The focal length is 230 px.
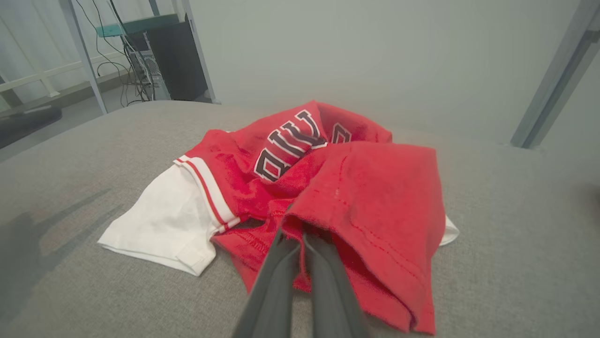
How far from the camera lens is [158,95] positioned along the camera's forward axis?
139.4cm

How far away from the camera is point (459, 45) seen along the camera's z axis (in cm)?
48.9

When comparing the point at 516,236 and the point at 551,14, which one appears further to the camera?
the point at 551,14

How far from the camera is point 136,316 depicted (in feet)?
0.543

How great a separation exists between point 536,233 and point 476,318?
0.111 metres

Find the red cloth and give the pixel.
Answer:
(365, 187)

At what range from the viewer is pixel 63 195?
271mm

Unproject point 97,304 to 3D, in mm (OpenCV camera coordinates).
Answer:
(-158, 90, 174)

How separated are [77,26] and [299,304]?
174.1cm

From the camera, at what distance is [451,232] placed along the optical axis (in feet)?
0.625

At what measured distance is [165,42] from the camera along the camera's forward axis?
1.295 meters

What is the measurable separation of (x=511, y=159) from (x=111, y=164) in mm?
530

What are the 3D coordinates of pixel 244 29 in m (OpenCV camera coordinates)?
(-0.165, -0.470, 0.678)

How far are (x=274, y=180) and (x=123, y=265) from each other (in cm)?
14.9

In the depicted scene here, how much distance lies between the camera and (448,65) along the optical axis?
0.520 metres

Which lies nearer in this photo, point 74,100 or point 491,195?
point 491,195

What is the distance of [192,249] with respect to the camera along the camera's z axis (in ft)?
0.627

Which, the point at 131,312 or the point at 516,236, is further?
the point at 516,236
